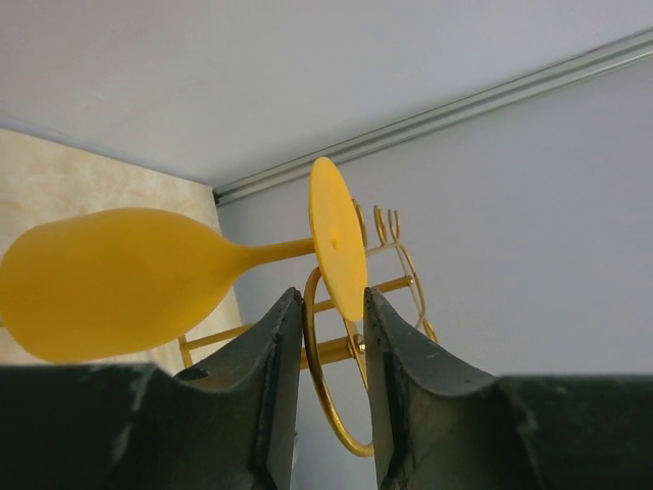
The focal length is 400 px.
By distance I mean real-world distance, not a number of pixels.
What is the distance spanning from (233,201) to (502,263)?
497 millimetres

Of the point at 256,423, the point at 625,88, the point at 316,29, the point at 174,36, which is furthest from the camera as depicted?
the point at 625,88

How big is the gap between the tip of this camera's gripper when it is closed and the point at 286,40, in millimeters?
351

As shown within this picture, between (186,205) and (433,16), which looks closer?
(433,16)

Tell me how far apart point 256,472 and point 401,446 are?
0.026 m

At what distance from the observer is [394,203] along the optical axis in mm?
682

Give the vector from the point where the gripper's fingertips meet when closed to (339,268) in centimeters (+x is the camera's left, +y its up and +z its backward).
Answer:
(-0.2, 1.0, -1.4)

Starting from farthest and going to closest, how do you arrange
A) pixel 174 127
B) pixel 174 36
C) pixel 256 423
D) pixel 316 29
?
pixel 174 127
pixel 316 29
pixel 174 36
pixel 256 423

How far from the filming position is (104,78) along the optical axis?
389mm

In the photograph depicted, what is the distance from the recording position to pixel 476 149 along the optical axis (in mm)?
646

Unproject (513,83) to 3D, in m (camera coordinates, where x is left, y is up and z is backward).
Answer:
(-0.287, 0.256, -0.623)

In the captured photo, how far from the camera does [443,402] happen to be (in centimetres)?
4.2

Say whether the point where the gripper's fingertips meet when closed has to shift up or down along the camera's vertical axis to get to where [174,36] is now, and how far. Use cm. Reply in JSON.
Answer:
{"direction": "up", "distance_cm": 21.2}

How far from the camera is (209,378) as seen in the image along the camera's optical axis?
6.8 centimetres

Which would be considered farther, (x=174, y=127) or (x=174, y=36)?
(x=174, y=127)

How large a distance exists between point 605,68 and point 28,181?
0.771m

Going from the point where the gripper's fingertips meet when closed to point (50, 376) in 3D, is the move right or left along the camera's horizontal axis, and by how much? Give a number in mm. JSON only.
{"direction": "left", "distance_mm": 25}

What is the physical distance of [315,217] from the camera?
154mm

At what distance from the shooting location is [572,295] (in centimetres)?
59.5

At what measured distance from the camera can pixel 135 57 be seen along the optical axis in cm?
37.6

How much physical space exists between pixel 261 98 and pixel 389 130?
249 mm

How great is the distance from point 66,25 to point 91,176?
20.0cm

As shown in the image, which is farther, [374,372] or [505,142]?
[505,142]

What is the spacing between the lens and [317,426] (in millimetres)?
705

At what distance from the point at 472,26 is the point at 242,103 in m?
0.294

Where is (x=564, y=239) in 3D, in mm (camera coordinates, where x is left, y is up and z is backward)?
(-354, 10, -602)

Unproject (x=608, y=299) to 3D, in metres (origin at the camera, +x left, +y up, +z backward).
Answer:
(-0.407, -0.079, -0.580)
